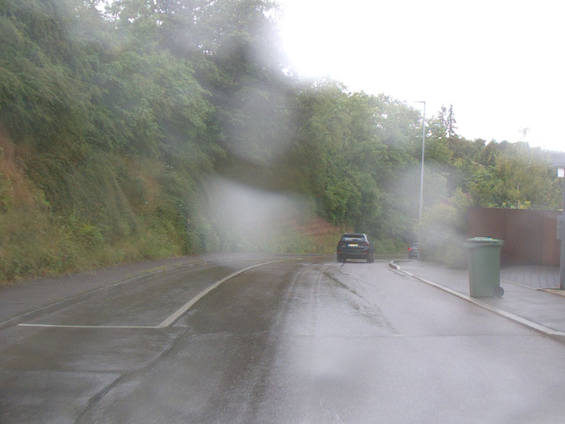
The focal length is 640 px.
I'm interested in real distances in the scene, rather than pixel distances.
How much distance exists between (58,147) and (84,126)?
85 cm

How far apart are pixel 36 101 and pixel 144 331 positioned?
8640 millimetres

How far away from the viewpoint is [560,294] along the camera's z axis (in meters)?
11.7

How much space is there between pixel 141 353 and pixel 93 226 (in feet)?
33.1

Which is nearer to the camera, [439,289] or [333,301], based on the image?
[333,301]

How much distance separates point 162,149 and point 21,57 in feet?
50.1

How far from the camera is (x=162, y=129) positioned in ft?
95.8

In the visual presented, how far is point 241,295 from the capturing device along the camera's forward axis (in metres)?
12.1

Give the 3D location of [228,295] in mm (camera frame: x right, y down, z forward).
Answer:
(-1005, 1483, 12006)

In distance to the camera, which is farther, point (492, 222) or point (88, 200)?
point (492, 222)

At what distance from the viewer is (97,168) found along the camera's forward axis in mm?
19751

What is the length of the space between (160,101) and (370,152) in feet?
148

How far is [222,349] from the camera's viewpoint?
23.4 ft

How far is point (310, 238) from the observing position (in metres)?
54.0

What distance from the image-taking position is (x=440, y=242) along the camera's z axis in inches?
992

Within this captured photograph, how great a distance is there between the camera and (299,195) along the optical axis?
55.6 meters

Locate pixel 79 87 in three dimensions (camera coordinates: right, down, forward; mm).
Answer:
(-5114, -2996, 16537)

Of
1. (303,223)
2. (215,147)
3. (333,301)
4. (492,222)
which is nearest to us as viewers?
(333,301)

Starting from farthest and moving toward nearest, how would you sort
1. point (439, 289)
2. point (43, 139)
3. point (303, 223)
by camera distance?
point (303, 223), point (43, 139), point (439, 289)

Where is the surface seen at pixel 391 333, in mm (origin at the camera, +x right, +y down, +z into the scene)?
(1409, 1506, 8202)

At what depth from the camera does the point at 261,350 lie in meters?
7.13

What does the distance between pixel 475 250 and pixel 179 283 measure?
6641 mm

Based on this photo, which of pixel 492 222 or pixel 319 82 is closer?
pixel 492 222
